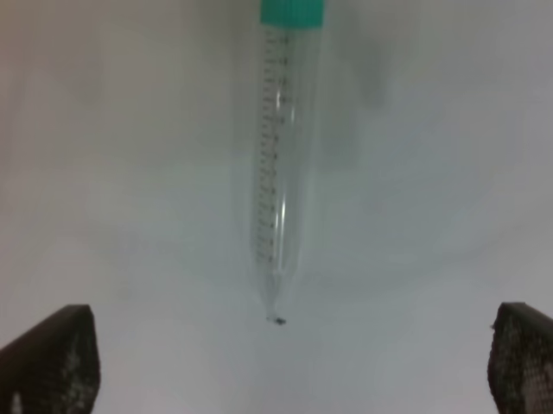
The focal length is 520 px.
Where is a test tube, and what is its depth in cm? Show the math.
Pixel: (281, 172)
Edge pixels: (254, 160), (305, 162)
Size in pixels = √((305 - 254)² + (162 - 160)²) = 51 px
Actual size ≈ 1.9 cm
Distance = focal length · actual size / size in pixels = 520 · 1.9 / 51 = 19.4 cm
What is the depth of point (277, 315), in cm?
21.5
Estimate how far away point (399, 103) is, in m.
0.197
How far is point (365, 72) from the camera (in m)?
0.194
